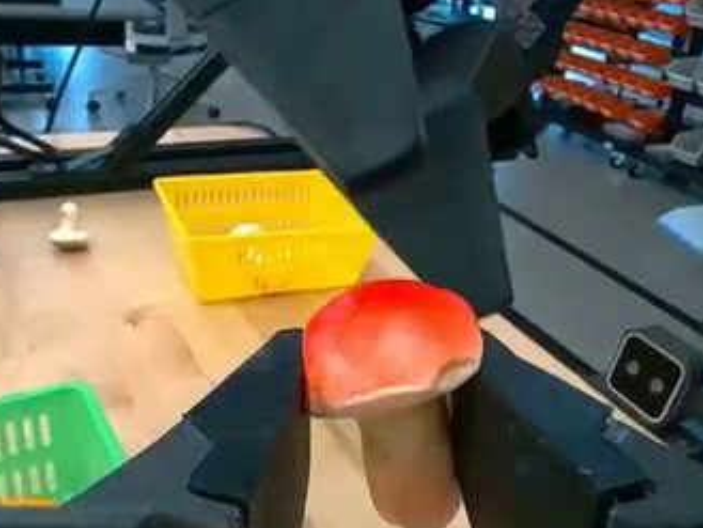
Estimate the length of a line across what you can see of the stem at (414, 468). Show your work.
Actual size ≈ 1.2 cm
Edges: (366, 476), (451, 463)
Apparent size = √((451 − 366)² + (476 − 463)²) = 86 px
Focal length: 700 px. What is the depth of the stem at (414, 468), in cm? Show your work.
Depth = focal length × actual size ÷ apparent size = 700 × 1.2 ÷ 86 = 9.8 cm
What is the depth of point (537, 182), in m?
3.32
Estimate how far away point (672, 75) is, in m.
3.38
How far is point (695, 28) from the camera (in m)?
3.37
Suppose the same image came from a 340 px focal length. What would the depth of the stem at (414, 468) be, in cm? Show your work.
Depth = focal length × actual size ÷ apparent size = 340 × 1.2 ÷ 86 = 4.7 cm
